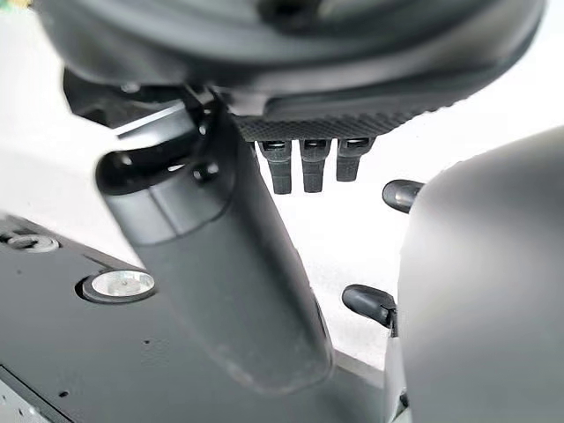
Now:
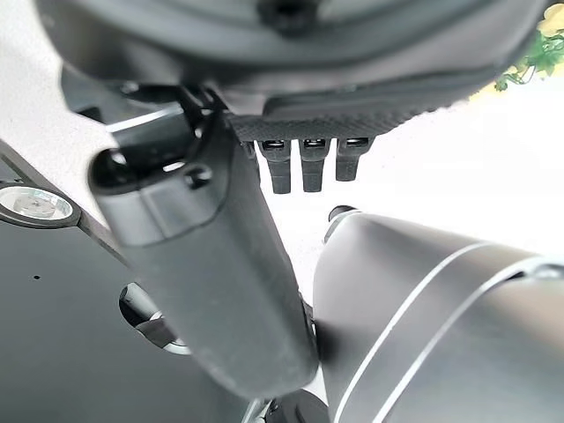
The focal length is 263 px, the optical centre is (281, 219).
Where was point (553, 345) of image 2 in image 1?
out of view
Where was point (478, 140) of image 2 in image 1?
hidden
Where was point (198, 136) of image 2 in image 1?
on the gripper
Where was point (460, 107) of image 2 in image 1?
hidden
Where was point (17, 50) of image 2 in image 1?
[75, 166]
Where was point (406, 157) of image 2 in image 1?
hidden
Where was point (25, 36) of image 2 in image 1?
[78, 153]
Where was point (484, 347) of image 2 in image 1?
out of view
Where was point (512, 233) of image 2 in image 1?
out of view
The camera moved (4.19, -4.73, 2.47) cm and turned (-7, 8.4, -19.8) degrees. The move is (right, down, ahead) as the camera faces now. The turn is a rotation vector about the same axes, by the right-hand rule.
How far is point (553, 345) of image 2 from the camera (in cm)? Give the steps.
In image 1: out of view, so can't triangulate
Depth ~ 5.9 cm
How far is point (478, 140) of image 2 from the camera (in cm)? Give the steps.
In image 1: hidden, so can't triangulate
Depth ~ 45.9 cm
